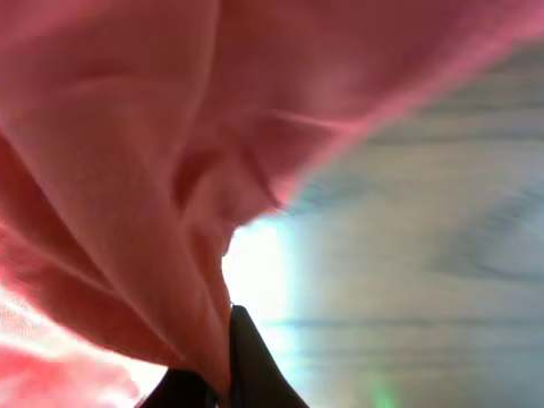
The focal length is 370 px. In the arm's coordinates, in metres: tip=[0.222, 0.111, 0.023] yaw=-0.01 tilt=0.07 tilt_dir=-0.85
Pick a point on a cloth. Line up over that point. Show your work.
Cloth: at (90, 129)
Going straight down, the gripper lands at: (214, 255)
Gap right in the image ~ -0.036 m
Gap up in the image ~ 0.044 m
Image right, in the arm's axes = (cos(yaw), sin(yaw)) = (cos(-0.01), sin(-0.01)) = (1.000, -0.010)
Image up, in the arm's axes = (-sin(yaw), cos(yaw)) = (0.010, 1.000)
Move = gap right * image right + gap up * image up = -0.036 * (1.000, -0.010) + 0.044 * (0.010, 1.000) = (-0.036, 0.044) m
New position = tip + move = (0.222, 0.111) + (-0.036, 0.044) = (0.186, 0.155) m
Distance to move = sqrt((-0.036)**2 + 0.044**2) = 0.057 m
Lined up already (within 0.02 m)? 0.057 >= 0.02, so no
